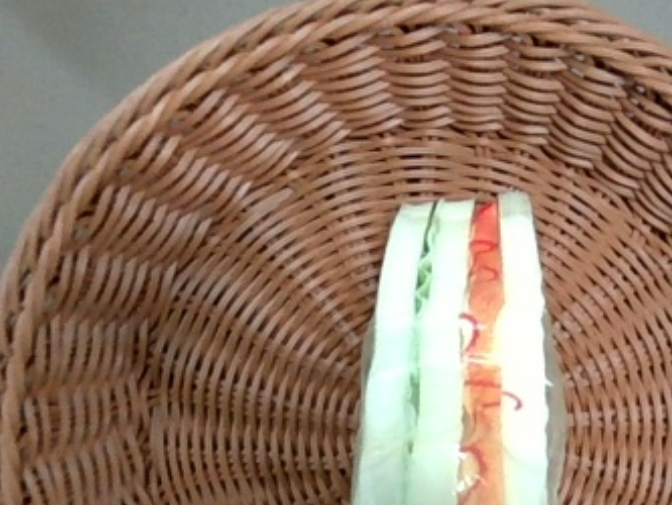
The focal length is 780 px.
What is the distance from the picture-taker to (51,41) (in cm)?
32.2

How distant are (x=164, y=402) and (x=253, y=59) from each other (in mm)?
127

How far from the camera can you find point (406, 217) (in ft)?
0.868

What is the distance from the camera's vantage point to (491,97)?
27.4cm

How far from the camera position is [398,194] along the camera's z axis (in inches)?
11.37

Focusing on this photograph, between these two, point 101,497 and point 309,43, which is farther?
point 101,497

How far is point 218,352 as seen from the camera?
29.5 cm

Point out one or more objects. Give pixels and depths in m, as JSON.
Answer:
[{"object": "reddish-brown wicker basket", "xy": [172, 362], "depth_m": 0.297}, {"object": "sandwich", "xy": [457, 441], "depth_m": 0.195}]

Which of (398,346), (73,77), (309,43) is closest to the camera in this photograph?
(398,346)

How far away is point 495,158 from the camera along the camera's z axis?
0.286 meters

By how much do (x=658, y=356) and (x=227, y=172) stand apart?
0.551 feet

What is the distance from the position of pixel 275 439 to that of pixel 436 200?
10.5 centimetres

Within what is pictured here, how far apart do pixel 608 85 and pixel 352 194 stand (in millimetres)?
97

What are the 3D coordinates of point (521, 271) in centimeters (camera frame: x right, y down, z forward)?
(5.6, 0.6, 23.4)

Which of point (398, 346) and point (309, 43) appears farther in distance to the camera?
point (309, 43)

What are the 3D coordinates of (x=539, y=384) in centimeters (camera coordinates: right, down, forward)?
(5.6, 3.6, 20.9)

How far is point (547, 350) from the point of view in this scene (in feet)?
0.723

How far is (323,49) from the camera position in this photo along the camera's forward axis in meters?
0.259
